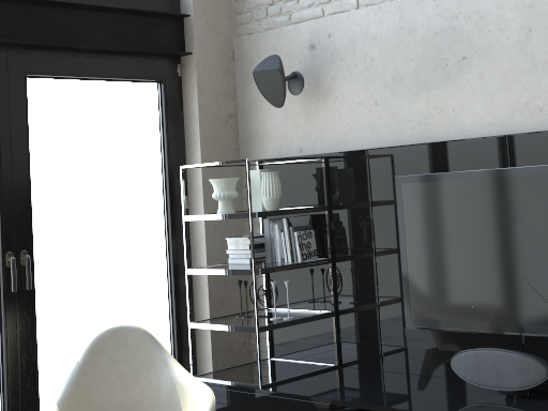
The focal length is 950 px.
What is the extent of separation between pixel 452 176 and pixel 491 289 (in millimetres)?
572

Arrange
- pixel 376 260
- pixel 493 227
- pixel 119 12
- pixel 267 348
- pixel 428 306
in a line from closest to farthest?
1. pixel 493 227
2. pixel 428 306
3. pixel 376 260
4. pixel 119 12
5. pixel 267 348

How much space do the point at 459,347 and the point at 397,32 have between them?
65.2 inches

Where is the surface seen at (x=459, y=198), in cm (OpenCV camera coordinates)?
(90, -3, 455)

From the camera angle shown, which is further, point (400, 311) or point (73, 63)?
point (73, 63)

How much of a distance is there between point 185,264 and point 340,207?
90 centimetres

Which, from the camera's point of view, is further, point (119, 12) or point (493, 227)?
point (119, 12)

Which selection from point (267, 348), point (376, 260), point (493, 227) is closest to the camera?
point (493, 227)

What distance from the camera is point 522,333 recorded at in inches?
171

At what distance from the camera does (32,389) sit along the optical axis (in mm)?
5126

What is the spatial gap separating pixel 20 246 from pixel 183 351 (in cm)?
123

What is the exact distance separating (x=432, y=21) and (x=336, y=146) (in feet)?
3.10

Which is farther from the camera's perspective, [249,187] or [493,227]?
[249,187]

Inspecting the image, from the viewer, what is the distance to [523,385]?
4152mm

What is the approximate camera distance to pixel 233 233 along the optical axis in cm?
590

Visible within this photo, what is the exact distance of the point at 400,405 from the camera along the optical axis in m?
4.28

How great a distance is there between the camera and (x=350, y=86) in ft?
17.2

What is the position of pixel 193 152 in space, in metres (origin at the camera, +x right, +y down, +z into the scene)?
(-0.49, -0.32, 5.79)

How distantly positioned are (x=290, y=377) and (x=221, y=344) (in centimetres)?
86

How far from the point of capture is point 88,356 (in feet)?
15.3

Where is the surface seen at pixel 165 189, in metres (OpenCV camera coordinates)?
(-0.65, -0.10, 5.75)

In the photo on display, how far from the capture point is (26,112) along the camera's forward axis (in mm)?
5124

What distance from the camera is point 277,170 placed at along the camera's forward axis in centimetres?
557
